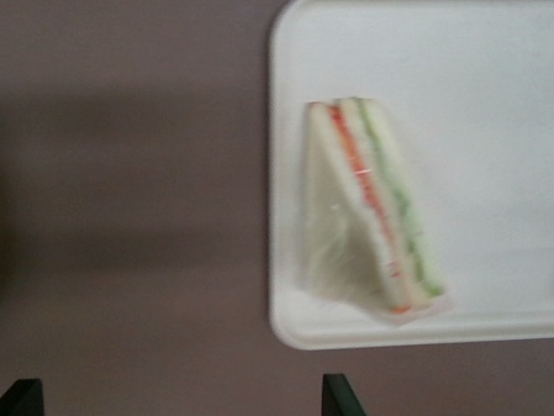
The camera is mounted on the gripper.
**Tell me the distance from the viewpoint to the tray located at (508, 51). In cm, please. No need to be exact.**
about 34 cm

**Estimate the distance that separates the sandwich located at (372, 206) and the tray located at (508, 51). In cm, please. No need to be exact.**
about 14 cm

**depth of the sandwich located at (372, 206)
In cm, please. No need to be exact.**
about 36 cm

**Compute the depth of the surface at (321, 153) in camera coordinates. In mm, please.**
about 348 mm

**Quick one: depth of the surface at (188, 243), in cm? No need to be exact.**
about 36 cm

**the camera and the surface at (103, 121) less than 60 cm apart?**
yep

